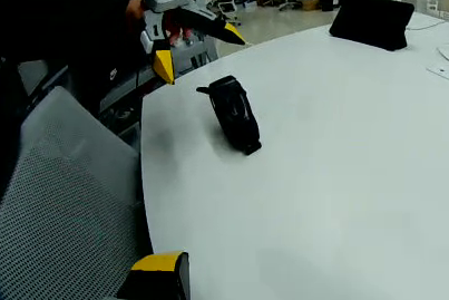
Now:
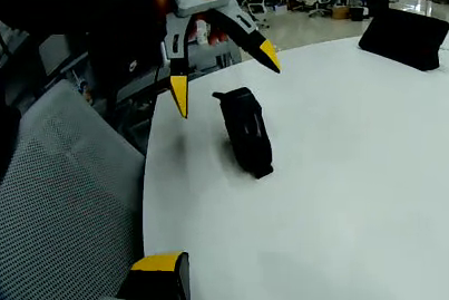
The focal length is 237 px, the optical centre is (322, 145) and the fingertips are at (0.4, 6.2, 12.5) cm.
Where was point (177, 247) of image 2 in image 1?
[178, 244]
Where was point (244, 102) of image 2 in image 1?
[230, 87]
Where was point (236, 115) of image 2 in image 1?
[224, 100]
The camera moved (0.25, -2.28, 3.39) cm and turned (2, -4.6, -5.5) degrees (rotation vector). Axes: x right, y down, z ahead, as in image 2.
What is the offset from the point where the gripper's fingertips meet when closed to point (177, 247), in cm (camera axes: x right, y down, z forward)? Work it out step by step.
Match in image 1: (178, 244)
Lens distortion: too large to triangulate
Estimated depth ≈ 20.3 cm
Right of the camera ≈ -15.5 cm
Down from the camera ≈ 10.8 cm
From the fingertips = (right, down, depth) - fingertips = (-15.5, 10.8, 20.3) - (0.4, 6.2, 12.5) = (-15.9, 4.6, 7.8) cm
Is that point where the fingertips would close? no
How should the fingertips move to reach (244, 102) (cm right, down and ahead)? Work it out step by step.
Match in image 1: (230, 87)
Lens distortion: too large to triangulate
Estimated depth ≈ 25.4 cm
Right of the camera ≈ -8.7 cm
Down from the camera ≈ -4.9 cm
From the fingertips = (right, down, depth) - fingertips = (-8.7, -4.9, 25.4) - (0.4, 6.2, 12.5) = (-9.1, -11.1, 12.9) cm
Is that point where the fingertips would close? no
